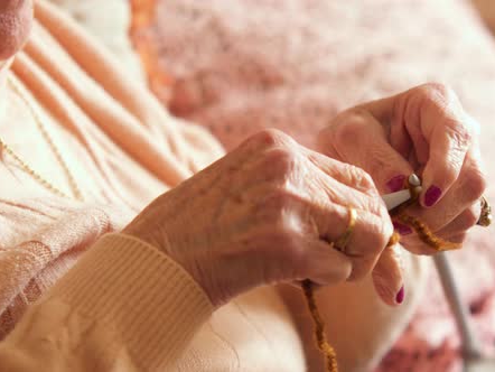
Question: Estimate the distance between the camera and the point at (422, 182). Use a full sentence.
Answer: Relative to the camera, the point at (422, 182) sits at a depth of 525mm.

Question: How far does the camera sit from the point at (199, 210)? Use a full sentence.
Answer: From the lens, the point at (199, 210) is about 476mm away.

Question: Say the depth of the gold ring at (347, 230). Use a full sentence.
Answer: Along the camera's viewing axis, the gold ring at (347, 230) is 475mm out.

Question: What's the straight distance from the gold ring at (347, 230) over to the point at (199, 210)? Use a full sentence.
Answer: The 3D distance between the gold ring at (347, 230) and the point at (199, 210) comes to 62mm.

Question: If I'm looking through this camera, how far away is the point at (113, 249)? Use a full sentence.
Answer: Seen from the camera, the point at (113, 249) lies at a depth of 483mm.

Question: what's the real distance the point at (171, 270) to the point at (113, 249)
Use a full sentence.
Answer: The 3D distance between the point at (171, 270) and the point at (113, 249) comes to 28mm.

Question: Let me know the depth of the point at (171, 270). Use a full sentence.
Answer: The camera sees the point at (171, 270) at a depth of 475mm.

